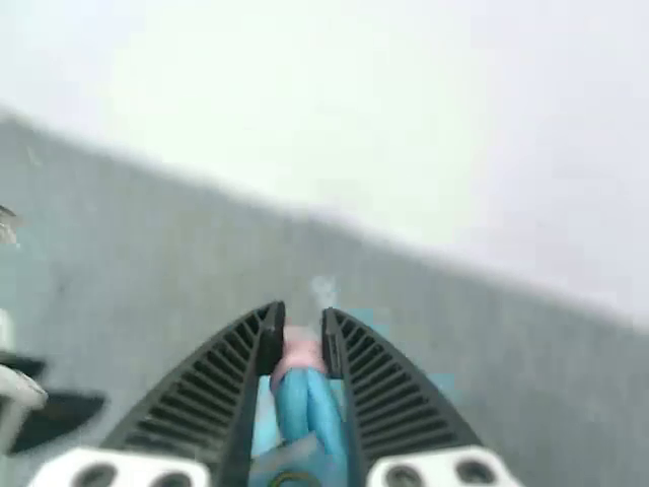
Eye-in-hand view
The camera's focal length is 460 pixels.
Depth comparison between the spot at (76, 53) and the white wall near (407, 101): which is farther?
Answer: The spot at (76, 53).
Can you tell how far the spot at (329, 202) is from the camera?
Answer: 22 inches.
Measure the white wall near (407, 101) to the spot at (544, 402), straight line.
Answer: 13 inches.
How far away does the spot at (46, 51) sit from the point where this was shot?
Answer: 22 inches.
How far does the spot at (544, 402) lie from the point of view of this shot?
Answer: 18 inches.
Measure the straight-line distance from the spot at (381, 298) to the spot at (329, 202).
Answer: 5 inches.
